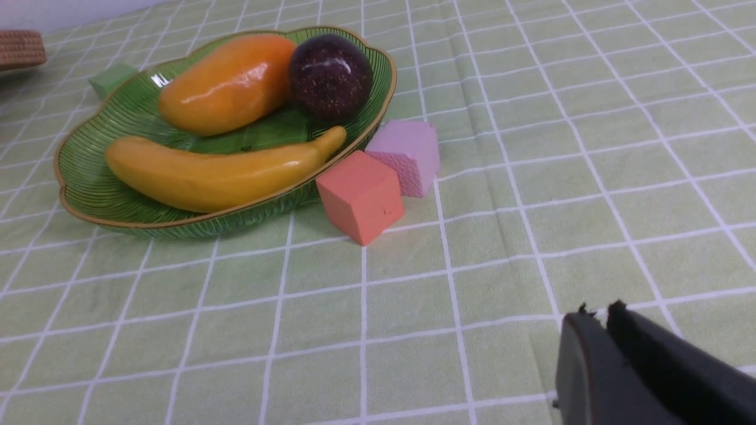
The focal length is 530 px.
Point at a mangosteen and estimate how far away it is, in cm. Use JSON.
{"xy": [329, 66], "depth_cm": 36.6}
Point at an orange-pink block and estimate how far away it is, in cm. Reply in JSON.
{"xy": [358, 186], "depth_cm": 30.1}
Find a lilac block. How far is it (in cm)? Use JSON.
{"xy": [403, 146], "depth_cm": 32.3}
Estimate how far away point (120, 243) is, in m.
0.364
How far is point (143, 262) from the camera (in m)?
0.344
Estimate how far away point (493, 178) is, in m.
0.338
